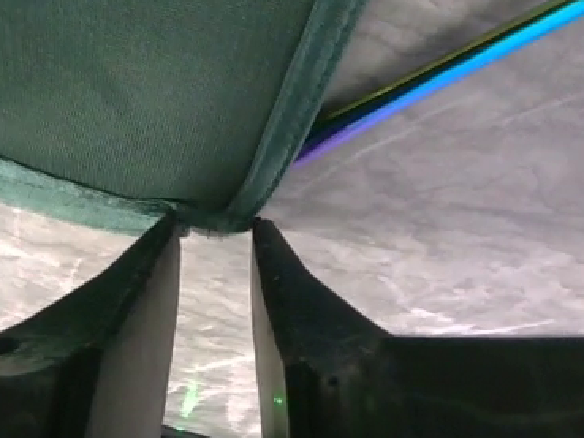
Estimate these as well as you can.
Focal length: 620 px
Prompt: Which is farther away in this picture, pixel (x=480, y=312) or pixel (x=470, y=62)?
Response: pixel (x=480, y=312)

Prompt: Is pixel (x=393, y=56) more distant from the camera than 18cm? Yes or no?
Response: no

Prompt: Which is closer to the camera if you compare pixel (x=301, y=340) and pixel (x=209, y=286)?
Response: pixel (x=301, y=340)

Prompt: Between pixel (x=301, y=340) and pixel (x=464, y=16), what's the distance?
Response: approximately 6cm

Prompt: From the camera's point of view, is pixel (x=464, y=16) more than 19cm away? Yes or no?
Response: no

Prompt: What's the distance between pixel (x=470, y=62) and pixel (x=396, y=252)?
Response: approximately 7cm

